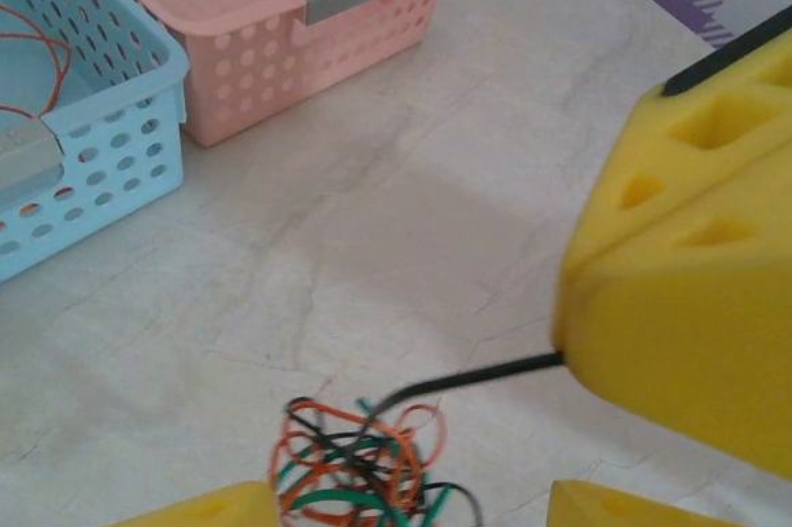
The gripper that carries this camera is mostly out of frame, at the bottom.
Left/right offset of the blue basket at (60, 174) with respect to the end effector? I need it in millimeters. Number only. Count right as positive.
-140
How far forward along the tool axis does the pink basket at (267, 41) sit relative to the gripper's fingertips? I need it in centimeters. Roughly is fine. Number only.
23
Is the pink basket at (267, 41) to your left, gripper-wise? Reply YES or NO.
YES
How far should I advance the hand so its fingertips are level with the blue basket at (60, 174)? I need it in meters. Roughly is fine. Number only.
0.15
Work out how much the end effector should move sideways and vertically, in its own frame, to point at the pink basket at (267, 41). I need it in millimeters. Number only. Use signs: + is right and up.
[-70, 74]
